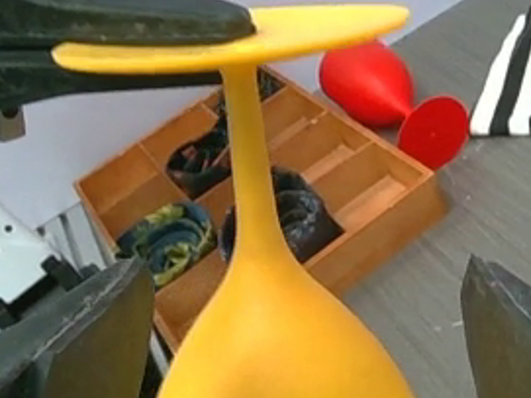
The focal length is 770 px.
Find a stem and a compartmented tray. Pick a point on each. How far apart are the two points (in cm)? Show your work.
Stem: at (259, 238), depth: about 17.4 cm
Compartmented tray: at (386, 212), depth: about 64.1 cm
Difference in the image plane: about 7.2 cm
Depth difference = 64.1 - 17.4 = 46.7 cm
Straight-line distance = sqrt(difference in the image plane^2 + depth difference^2) = sqrt(7.2^2 + 46.7^2) = 47.3 cm
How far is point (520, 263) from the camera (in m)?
0.608
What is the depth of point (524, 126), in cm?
71.2
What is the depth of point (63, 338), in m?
0.101
